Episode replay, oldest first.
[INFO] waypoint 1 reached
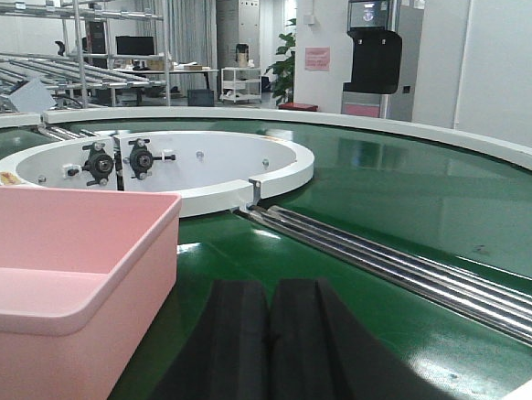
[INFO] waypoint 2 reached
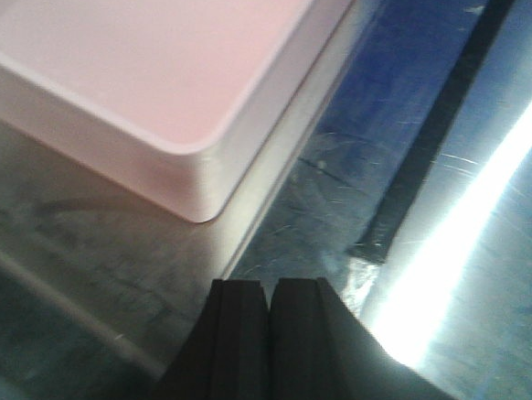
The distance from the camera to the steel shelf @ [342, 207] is 24.4 cm.
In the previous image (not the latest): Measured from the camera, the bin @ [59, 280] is 51.2 cm away.
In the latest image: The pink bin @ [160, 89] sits 27.8 cm from the camera.
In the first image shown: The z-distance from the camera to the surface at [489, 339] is 42.5 cm.
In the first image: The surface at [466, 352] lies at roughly 40.6 cm from the camera.
